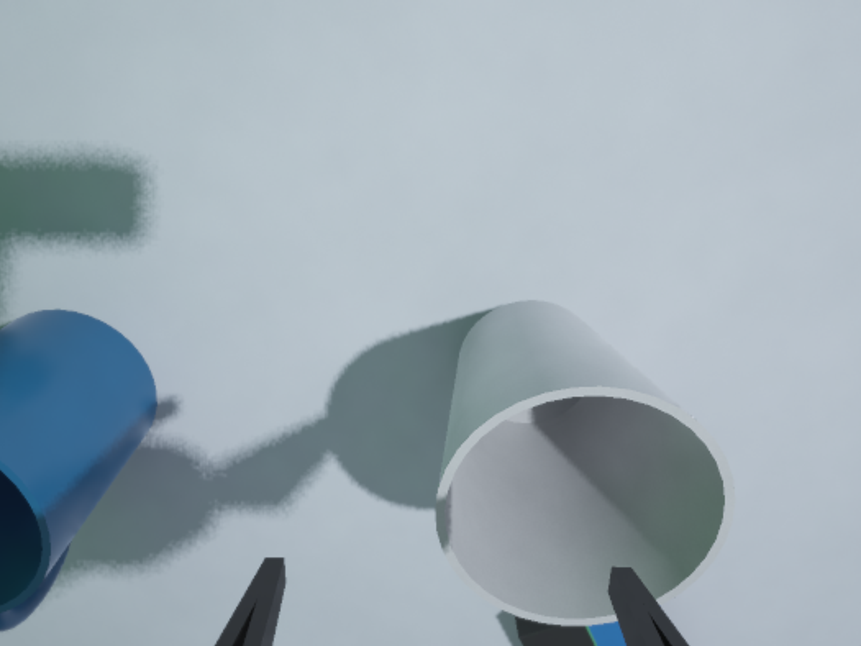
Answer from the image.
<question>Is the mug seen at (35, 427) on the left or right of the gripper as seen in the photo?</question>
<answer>left</answer>
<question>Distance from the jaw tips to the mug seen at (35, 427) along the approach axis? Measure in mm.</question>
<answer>75</answer>
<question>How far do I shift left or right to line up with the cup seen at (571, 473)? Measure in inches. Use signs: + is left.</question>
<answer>-2.4</answer>
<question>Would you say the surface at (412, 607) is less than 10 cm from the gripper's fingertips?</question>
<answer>no</answer>
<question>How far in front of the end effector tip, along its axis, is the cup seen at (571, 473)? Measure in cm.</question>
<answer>10.8</answer>
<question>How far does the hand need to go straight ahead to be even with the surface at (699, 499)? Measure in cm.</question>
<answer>5.9</answer>
